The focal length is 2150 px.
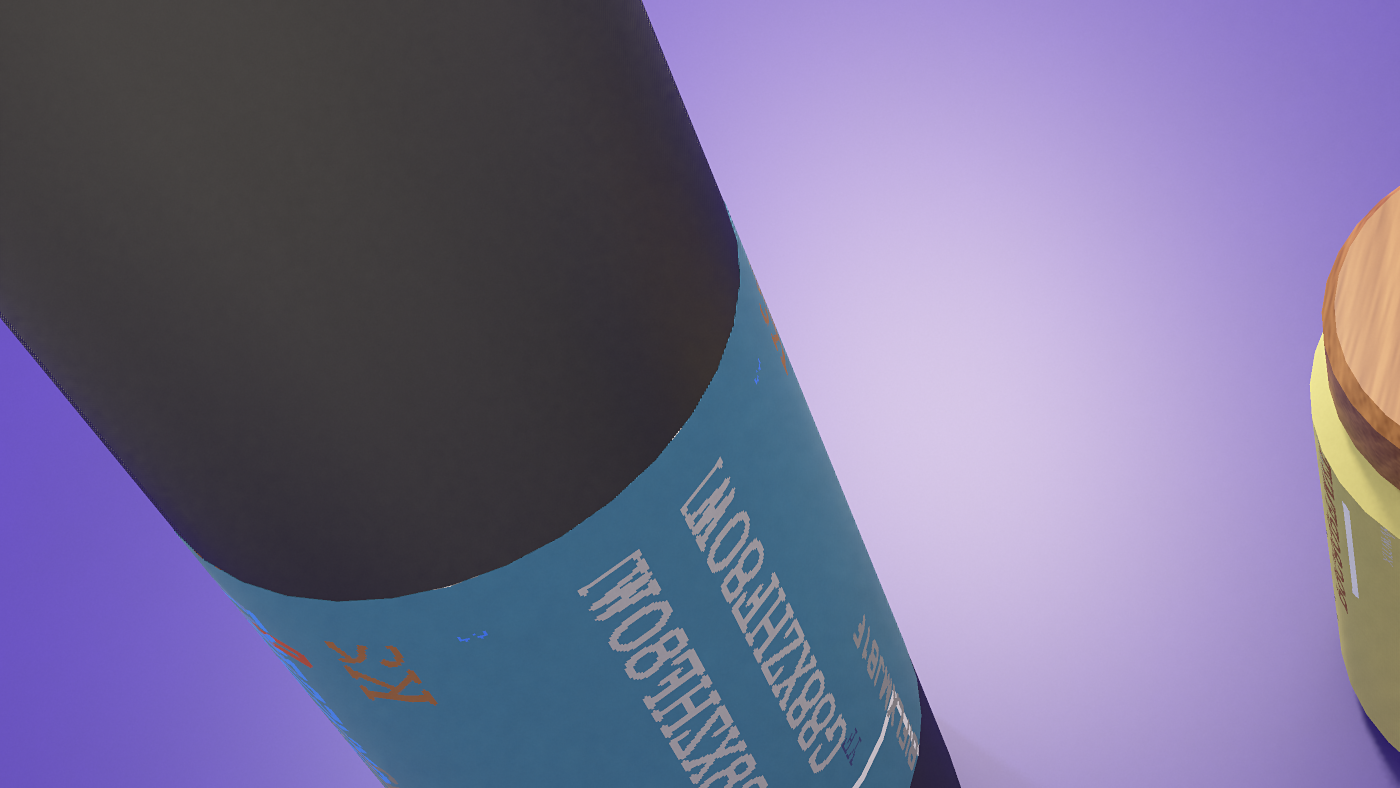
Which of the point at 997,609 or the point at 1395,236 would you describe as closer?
the point at 1395,236

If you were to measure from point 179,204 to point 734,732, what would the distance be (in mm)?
130

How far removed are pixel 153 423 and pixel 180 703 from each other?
0.241m

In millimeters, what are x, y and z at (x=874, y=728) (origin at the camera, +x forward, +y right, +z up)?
(345, 28, -54)

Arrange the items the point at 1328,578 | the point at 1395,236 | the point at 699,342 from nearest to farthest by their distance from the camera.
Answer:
the point at 699,342 → the point at 1395,236 → the point at 1328,578

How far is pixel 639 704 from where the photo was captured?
0.297m

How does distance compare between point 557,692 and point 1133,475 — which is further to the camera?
point 1133,475

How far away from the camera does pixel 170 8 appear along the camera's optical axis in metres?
0.207

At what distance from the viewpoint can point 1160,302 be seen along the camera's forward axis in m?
0.465

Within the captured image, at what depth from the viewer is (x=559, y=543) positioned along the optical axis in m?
0.269

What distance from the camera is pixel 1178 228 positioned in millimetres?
477

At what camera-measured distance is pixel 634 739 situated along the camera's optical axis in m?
0.302

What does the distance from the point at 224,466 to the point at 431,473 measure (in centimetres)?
2.4

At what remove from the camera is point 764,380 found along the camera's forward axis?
294mm

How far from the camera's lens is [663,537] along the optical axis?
0.280 metres

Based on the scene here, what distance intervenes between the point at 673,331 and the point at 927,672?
17.6cm

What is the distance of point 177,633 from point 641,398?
10.02 inches

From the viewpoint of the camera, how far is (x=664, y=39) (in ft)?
1.866

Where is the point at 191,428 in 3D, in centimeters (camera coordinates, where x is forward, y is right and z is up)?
(24.7, -5.8, -0.4)

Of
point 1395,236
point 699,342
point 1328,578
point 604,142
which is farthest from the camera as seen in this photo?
point 1328,578

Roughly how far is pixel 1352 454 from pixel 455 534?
5.82 inches

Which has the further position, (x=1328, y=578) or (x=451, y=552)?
(x=1328, y=578)

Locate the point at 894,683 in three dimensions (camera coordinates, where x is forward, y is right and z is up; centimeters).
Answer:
(35.4, 3.2, -4.8)
